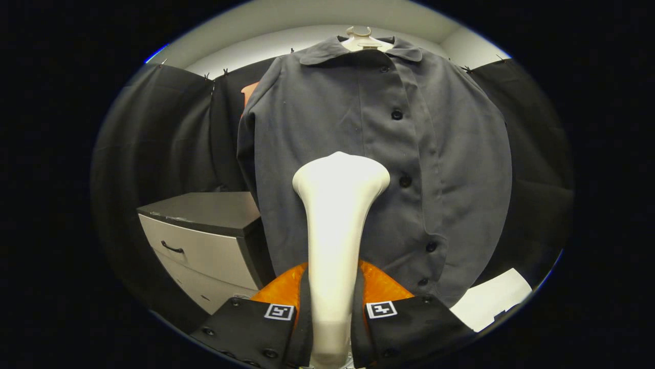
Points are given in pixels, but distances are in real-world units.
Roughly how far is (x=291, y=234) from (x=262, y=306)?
5.82 inches

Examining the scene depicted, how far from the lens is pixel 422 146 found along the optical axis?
0.622ft

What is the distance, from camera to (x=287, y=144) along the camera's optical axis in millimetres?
205

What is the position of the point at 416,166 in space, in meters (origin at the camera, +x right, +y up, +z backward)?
(0.104, 0.035, -0.187)

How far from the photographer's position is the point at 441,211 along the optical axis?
0.192 m

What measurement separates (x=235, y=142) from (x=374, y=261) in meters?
1.138

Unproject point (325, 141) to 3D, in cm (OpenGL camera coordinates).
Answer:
(-0.8, 7.2, -20.3)

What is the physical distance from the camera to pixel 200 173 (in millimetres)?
871

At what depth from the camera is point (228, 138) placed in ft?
3.093

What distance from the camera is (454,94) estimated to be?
177 mm

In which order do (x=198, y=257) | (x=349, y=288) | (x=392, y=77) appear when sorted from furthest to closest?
(x=198, y=257) > (x=392, y=77) > (x=349, y=288)

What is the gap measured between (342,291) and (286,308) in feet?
0.142

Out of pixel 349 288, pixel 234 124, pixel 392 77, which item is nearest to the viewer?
pixel 349 288

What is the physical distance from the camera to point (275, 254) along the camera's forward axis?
199 mm

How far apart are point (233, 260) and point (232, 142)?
3.382ft

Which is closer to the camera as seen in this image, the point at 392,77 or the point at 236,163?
the point at 392,77

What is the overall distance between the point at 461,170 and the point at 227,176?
4.013 feet

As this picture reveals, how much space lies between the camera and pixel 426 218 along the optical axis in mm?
191

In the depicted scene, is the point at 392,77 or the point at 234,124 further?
the point at 234,124

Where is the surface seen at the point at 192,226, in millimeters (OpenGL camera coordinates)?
(-252, -74, -219)

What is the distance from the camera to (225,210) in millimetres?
298

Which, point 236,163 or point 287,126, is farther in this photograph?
point 236,163

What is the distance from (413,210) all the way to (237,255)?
0.885 ft
